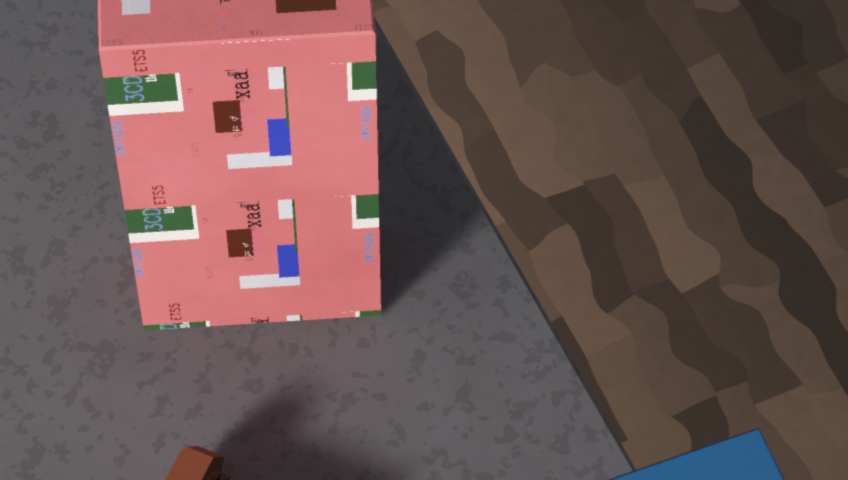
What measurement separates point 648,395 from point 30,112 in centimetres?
84.9

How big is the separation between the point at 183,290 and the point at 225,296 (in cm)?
1.6

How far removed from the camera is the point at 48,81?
1.129m

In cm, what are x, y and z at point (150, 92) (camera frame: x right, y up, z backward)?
(-8.6, 4.6, -94.3)

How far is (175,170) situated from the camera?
98.3 cm

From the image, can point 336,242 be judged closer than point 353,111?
No

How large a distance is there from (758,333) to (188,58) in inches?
41.28

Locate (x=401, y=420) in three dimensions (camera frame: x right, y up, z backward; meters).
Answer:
(-0.008, -0.063, -1.057)

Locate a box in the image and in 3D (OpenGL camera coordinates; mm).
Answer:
(246,157), at (-58, 27, -980)

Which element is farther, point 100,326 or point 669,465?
point 100,326

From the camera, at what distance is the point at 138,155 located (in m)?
0.974

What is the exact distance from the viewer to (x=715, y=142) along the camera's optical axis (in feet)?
6.574

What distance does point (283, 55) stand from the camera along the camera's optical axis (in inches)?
36.64

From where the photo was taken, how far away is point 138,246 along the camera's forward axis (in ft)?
3.357

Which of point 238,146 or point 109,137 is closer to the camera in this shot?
point 238,146

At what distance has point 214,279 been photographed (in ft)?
3.433

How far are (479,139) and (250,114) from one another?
1051 mm

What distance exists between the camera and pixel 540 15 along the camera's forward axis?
2056 mm
